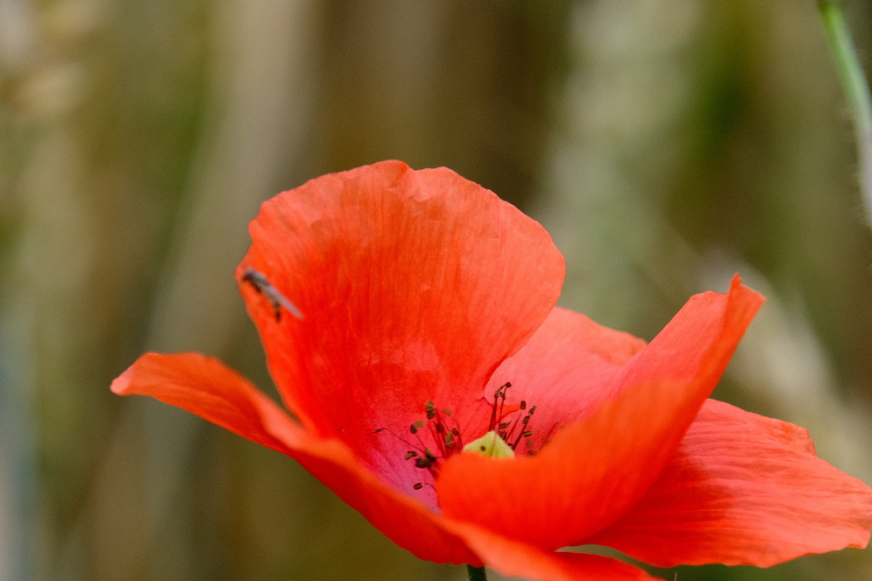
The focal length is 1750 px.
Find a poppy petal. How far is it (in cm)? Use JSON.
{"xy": [292, 442], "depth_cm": 13.5}
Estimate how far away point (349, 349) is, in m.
0.169
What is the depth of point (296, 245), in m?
0.161
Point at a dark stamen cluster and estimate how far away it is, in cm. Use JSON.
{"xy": [453, 436], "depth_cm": 18.0}
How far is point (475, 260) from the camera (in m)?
0.169
